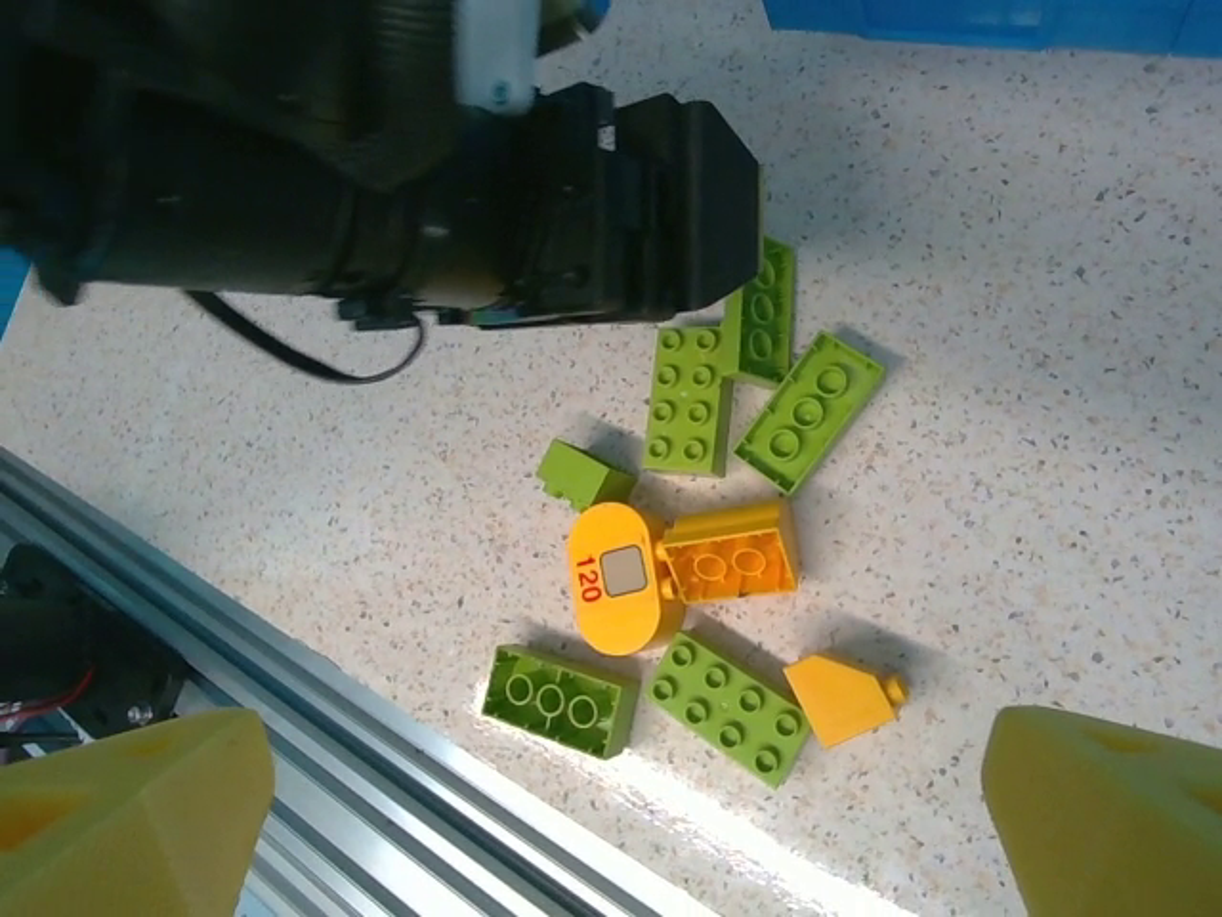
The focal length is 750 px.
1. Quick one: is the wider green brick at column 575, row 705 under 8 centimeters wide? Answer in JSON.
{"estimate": true}
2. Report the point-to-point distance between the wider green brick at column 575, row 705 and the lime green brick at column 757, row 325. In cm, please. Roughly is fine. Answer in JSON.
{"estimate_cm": 18}
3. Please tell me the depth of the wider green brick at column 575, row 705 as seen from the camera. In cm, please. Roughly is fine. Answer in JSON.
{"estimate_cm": 32}
